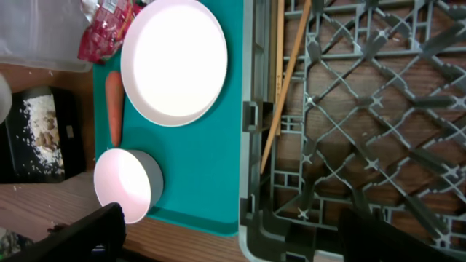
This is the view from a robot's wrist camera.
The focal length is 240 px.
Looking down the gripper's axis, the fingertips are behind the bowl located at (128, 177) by 27 cm.
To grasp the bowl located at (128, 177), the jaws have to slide left.
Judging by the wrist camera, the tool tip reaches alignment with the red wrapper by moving up.
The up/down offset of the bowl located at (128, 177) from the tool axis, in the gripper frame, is 18 cm down.
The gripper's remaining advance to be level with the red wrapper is 35 cm.
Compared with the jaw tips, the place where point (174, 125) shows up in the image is higher.
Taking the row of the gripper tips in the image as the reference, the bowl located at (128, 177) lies above it.
